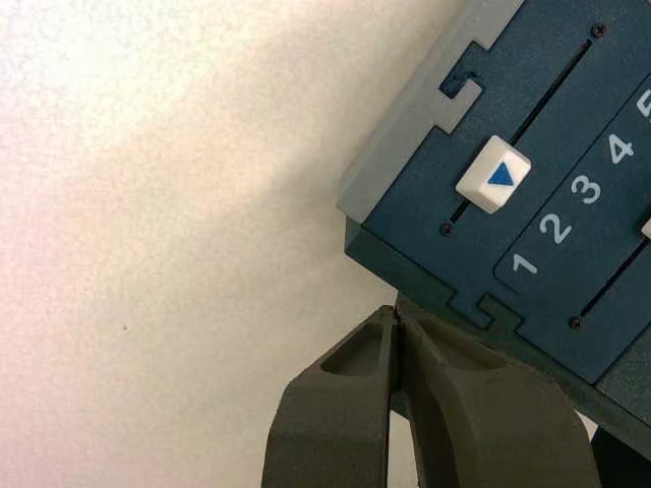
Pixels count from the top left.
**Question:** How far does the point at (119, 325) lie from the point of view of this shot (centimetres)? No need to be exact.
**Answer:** 24 cm

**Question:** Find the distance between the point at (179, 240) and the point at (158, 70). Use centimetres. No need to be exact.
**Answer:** 8 cm

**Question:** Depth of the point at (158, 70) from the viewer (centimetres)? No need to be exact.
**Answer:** 21 cm

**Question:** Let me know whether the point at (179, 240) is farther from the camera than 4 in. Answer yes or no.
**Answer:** yes

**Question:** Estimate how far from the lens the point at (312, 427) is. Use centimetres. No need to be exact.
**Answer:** 7 cm

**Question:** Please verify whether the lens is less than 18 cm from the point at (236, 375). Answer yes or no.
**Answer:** no

